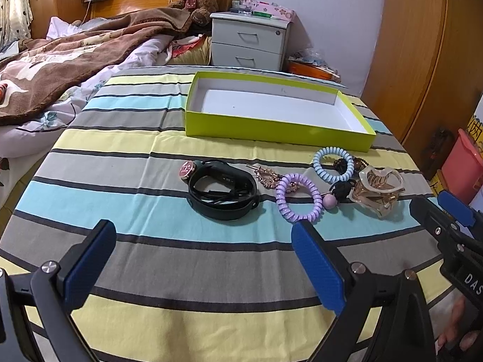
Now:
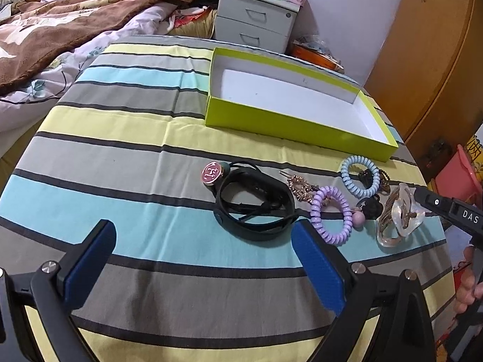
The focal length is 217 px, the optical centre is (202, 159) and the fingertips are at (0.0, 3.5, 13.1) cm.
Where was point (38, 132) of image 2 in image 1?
[52, 149]
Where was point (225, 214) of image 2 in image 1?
[196, 199]
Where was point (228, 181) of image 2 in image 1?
[201, 175]
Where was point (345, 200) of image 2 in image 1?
[313, 184]
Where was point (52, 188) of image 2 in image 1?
[62, 188]
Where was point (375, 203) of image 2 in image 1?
[344, 185]
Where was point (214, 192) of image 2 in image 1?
[188, 184]
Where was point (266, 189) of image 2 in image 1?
[232, 178]
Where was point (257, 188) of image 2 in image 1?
[224, 179]
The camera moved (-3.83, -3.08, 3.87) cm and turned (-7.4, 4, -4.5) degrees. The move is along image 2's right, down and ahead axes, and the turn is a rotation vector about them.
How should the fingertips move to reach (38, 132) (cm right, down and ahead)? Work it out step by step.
Match in image 1: (52, 149)
Lens distortion: large, but it has little effect on this depth
Corrected for the turn = (52, 149) rotated by (7.4, -4, 4.5) degrees = (28, 106)
Shift in y = 106 - 132 = -26 px
Pixels from centre = 106 - 159 = -53 px
Depth = (focal length * move down - pixels from centre * move ahead) / shift = (217 * (-3.08) - (-53) * 3.87) / (-26) = (-668.36 - (-205.11)) / (-26) = -463.25 / (-26) = 17.8 cm
Right of the camera: about -17.1 cm
Down from the camera: about -2.8 cm
From the fingertips = (right, down, depth) - fingertips = (-17.1, -2.8, 17.8) - (0.0, 3.5, 13.1) = (-17.1, -6.3, 4.7) cm
If I closed now, would that point be between the fingertips? no
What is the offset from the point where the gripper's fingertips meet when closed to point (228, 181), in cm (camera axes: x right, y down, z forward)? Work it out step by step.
Match in image 1: (201, 175)
Lens distortion: small
Corrected for the turn = (201, 175) rotated by (7.4, -4, 4.5) degrees = (186, 146)
Shift in x = 186 - 228 = -42 px
Pixels from centre = 186 - 202 = -16 px
Depth = (focal length * move right - pixels from centre * move ahead) / shift = (217 * (-3.83) - (-16) * 3.87) / (-42) = (-831.11 - (-61.92)) / (-42) = -769.19 / (-42) = 18.3 cm
Right of the camera = (x - centre x) * depth / focal length = (228 - 202) * 18.3 / 217 = 2.2 cm
Down from the camera = (y - centre y) * depth / focal length = (181 - 159) * 18.3 / 217 = 1.9 cm
From the fingertips = (right, down, depth) - fingertips = (2.2, 1.9, 18.3) - (0.0, 3.5, 13.1) = (2.2, -1.6, 5.2) cm
If I closed now, would that point be between the fingertips? no
